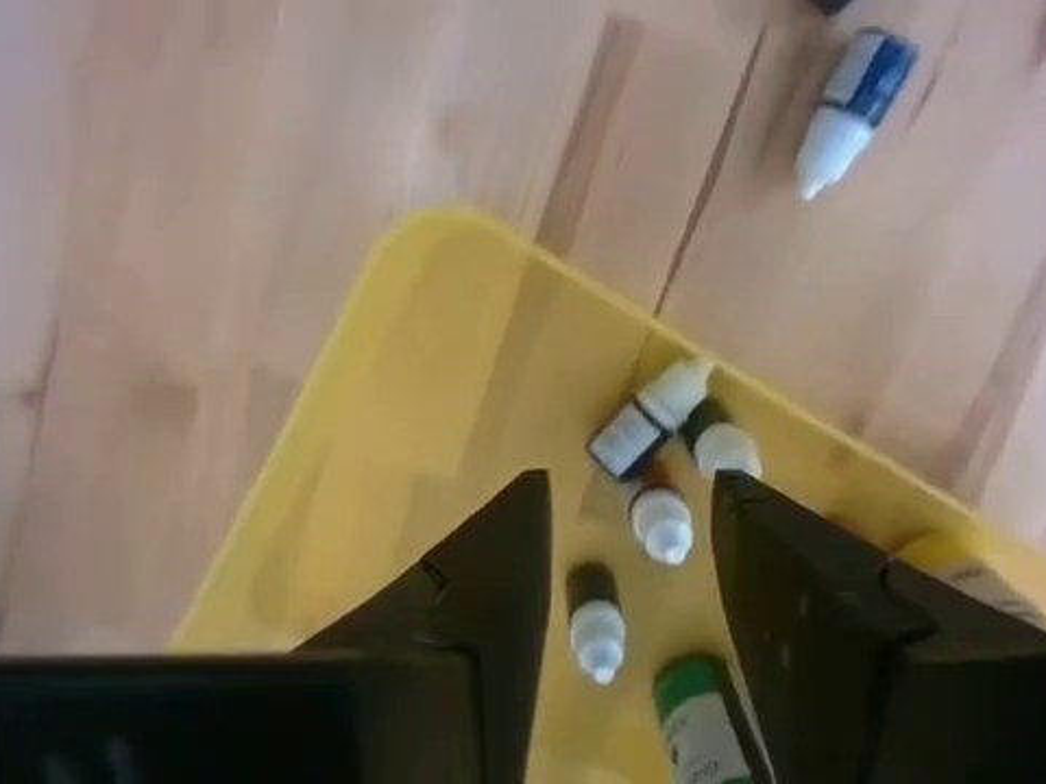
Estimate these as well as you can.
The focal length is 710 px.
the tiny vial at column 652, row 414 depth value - 220mm
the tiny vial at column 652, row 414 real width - 17mm
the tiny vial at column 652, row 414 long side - 47mm
